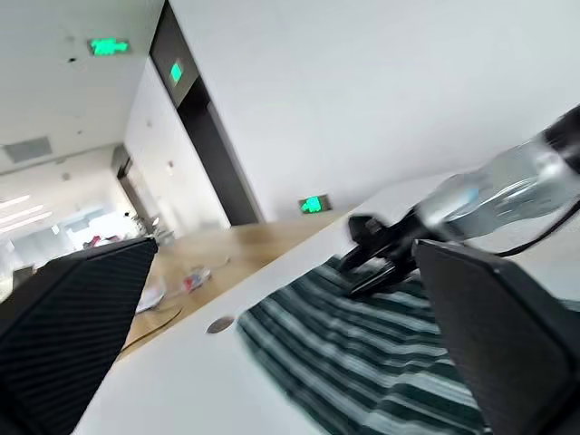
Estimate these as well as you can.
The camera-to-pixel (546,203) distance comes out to 26 centimeters.
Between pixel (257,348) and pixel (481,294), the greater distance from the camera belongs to pixel (257,348).
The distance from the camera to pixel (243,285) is 60 centimeters.
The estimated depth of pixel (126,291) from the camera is 8 centimeters.
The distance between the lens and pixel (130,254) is 8 centimeters.
